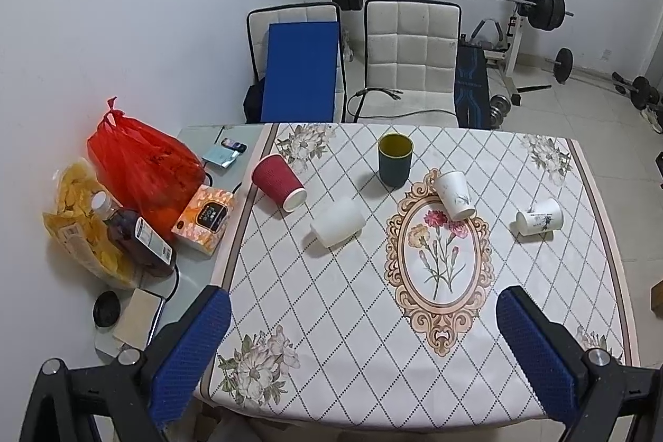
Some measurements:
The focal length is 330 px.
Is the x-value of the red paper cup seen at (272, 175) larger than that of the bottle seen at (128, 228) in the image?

Yes

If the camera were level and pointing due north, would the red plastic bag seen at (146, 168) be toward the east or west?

West

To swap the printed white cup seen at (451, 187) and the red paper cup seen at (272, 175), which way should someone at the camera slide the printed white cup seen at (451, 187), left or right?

Left

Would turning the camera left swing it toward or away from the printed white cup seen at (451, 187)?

Away from

